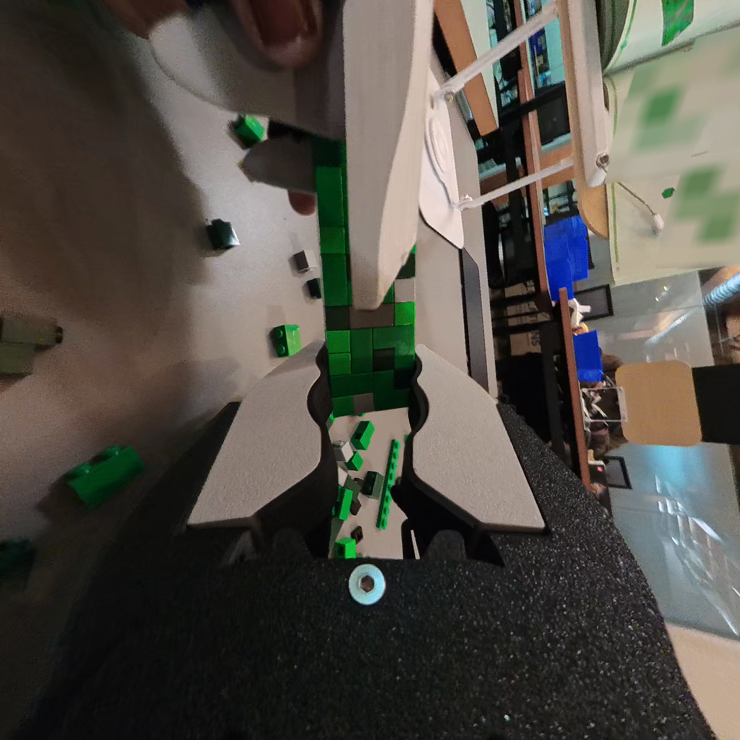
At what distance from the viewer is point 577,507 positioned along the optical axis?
65mm

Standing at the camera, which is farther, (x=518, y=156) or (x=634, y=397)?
(x=518, y=156)

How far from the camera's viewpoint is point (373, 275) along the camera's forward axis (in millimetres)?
74

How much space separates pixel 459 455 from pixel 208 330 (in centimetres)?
11.2

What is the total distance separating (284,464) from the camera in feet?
0.241

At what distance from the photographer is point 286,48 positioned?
0.203 ft

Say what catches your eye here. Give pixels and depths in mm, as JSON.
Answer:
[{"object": "panel", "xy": [360, 384], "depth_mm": 115}]

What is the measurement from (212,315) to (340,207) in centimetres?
7.5

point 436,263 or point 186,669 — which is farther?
point 436,263

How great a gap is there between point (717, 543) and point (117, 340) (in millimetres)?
4284

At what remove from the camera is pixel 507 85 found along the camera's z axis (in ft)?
7.810

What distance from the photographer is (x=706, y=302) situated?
2984 millimetres

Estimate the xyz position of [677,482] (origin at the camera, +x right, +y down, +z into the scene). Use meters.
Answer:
(2.812, 1.027, 2.837)

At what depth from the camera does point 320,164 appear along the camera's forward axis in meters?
0.090

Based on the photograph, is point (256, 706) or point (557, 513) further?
point (557, 513)

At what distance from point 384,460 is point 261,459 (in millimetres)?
171

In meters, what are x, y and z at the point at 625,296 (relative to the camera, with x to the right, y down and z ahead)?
(2.583, -0.746, 3.136)

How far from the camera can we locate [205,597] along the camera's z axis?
0.048 metres
